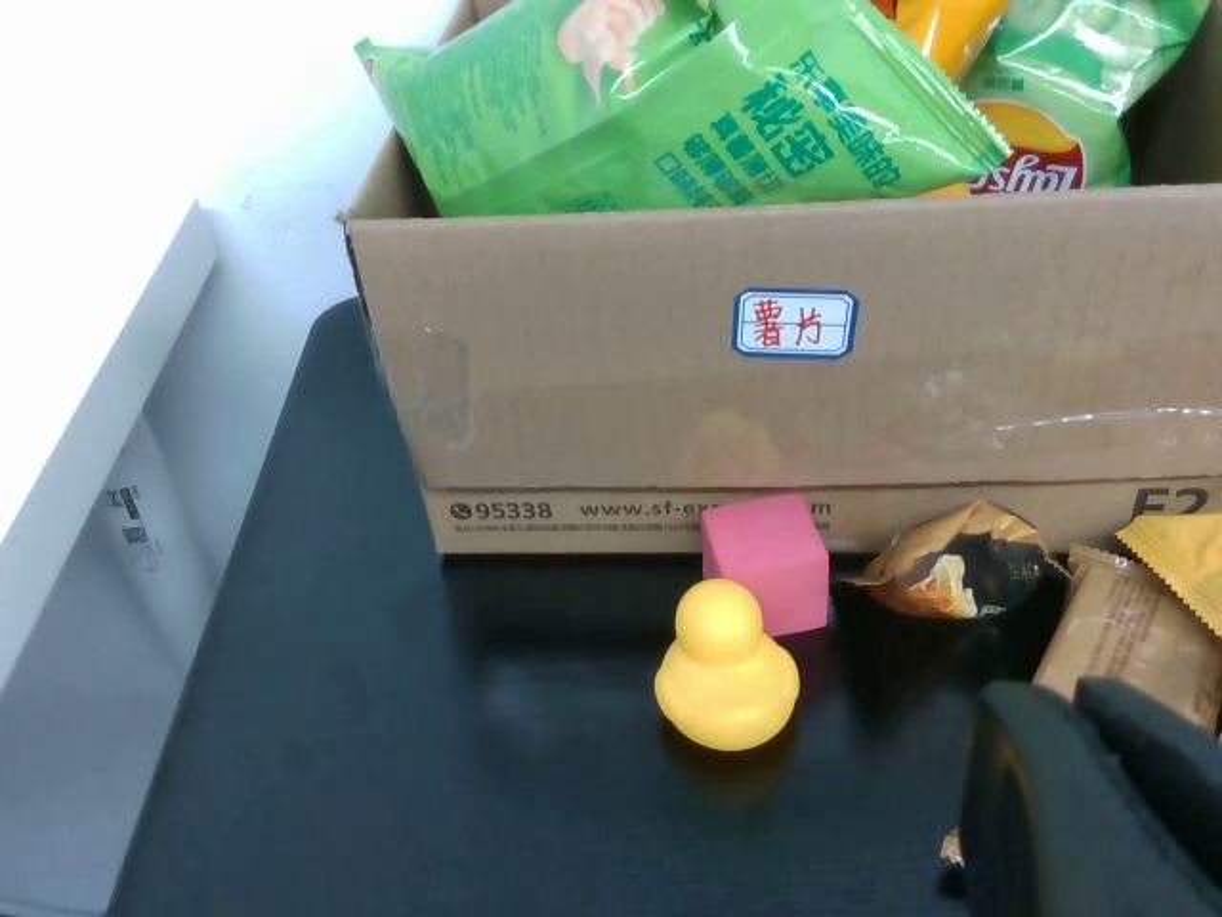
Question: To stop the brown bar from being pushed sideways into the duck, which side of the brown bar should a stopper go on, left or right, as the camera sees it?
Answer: left

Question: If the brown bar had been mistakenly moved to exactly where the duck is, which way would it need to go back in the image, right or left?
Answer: right

